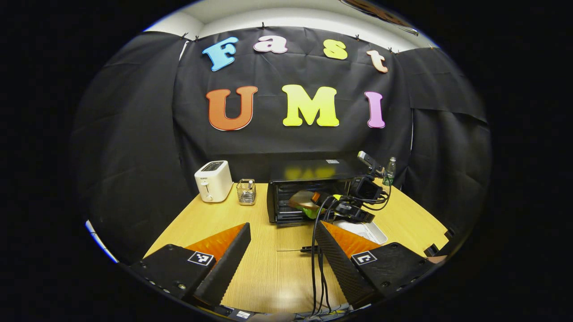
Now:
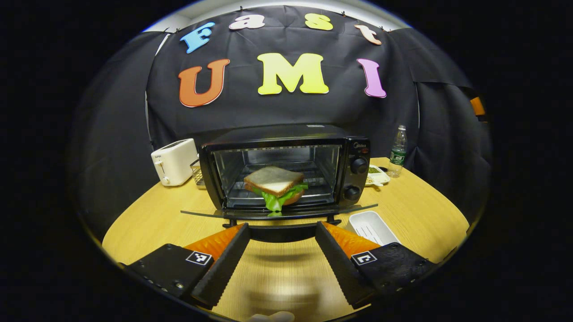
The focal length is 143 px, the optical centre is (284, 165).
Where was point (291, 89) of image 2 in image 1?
[309, 122]
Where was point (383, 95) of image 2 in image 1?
[382, 125]
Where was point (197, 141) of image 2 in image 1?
[230, 163]
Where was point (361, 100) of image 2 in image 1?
[364, 130]
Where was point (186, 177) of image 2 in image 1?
[226, 194]
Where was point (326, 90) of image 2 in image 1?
[337, 123]
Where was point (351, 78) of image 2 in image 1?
[357, 110]
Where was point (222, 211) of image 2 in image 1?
[275, 223]
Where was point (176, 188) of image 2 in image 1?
[217, 203]
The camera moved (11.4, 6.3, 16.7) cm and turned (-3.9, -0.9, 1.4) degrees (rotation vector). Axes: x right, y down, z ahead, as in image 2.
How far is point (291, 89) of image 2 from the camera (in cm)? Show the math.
Match in image 1: (309, 122)
Lens distortion: too large to triangulate
Estimated depth ≈ 55.5 cm
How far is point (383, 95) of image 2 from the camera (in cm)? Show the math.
Match in image 1: (382, 125)
Lens distortion: too large to triangulate
Estimated depth ≈ 54.8 cm
